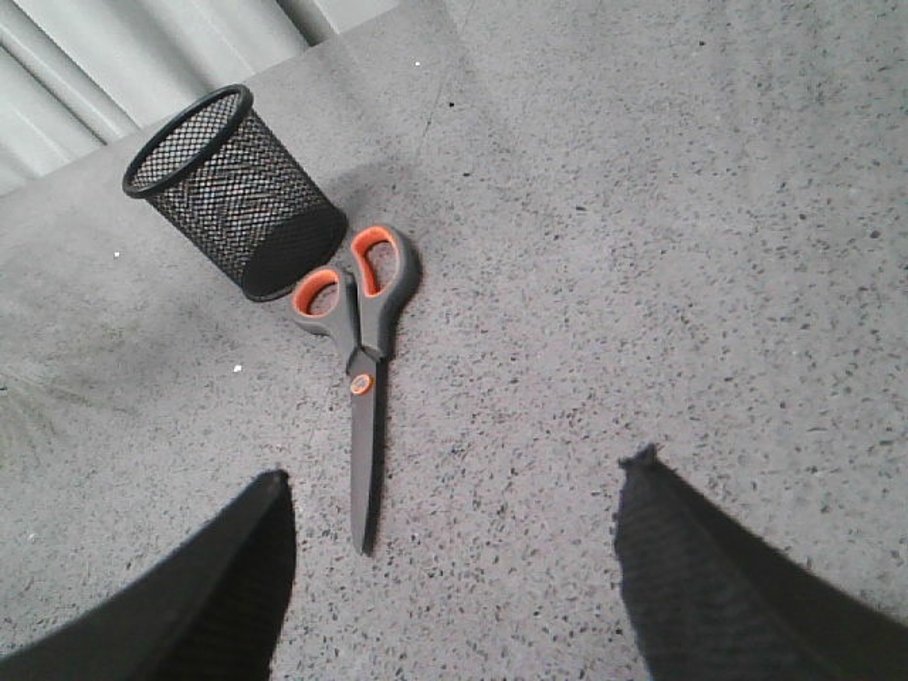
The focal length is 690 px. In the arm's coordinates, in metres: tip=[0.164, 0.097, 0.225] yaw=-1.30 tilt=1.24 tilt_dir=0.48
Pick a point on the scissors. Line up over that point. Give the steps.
Scissors: pixel (361, 318)
Where the gripper would land: below the image
Offset right in the image ≈ -0.109 m
Offset up in the image ≈ 0.197 m
Image right, in the arm's axes = (cos(yaw), sin(yaw)) = (cos(-1.30), sin(-1.30)) = (0.267, -0.964)
Image up, in the arm's axes = (-sin(yaw), cos(yaw)) = (0.964, 0.267)
Move = offset right · image right + offset up · image up = -0.109 · (0.267, -0.964) + 0.197 · (0.964, 0.267) = (0.161, 0.158) m
Target = tip + move = (0.164, 0.097) + (0.161, 0.158) = (0.325, 0.255) m
Distance to move = √(0.161² + 0.158²) = 0.226 m
Already lined up (within 0.02 m)? 0.226 ≥ 0.02, so no
